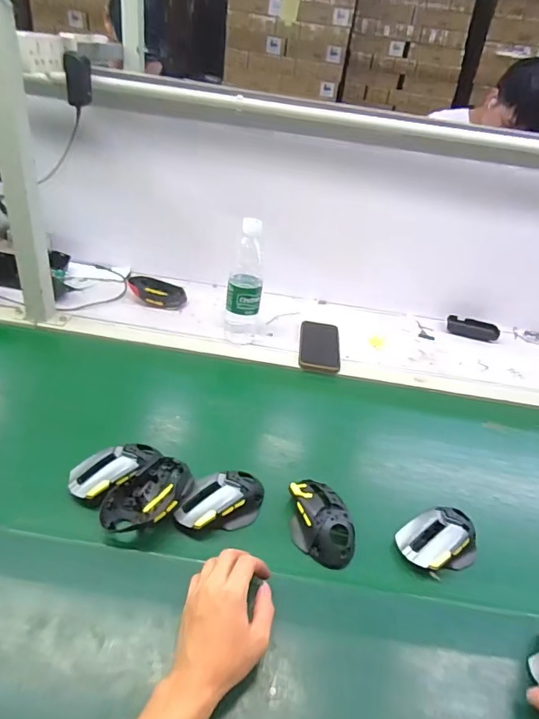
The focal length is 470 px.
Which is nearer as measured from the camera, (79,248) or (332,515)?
(332,515)

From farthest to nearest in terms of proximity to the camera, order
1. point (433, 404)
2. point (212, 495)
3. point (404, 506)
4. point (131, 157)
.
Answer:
point (131, 157), point (433, 404), point (404, 506), point (212, 495)

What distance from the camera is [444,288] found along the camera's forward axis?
116.1 centimetres

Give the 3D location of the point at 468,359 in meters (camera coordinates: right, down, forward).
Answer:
(0.395, 0.001, 0.936)

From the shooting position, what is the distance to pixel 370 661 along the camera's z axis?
1.541 ft

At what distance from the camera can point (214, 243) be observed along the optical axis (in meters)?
1.108

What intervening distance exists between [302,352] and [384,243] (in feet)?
1.456

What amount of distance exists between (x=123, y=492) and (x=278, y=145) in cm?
79.7

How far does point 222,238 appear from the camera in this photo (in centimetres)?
110.6

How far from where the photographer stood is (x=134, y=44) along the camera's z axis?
1021 millimetres

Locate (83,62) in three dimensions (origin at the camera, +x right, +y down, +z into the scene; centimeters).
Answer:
(-30.6, -48.9, 77.4)

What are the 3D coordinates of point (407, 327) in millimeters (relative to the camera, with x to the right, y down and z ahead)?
(298, -70, 1019)

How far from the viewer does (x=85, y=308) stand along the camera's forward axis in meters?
0.898

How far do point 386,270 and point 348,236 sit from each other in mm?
129

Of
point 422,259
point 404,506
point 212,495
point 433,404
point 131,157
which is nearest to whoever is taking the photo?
point 212,495

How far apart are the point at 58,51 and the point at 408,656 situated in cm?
96.4

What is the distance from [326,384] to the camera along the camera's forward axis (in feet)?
2.720

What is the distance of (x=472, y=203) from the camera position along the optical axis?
3.505ft

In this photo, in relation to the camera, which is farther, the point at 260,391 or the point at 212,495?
the point at 260,391

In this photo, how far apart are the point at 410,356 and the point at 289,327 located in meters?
0.244

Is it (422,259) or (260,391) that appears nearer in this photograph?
(260,391)

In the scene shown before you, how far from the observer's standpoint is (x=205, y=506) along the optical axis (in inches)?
21.92

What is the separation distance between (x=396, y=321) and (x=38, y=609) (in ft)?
2.715
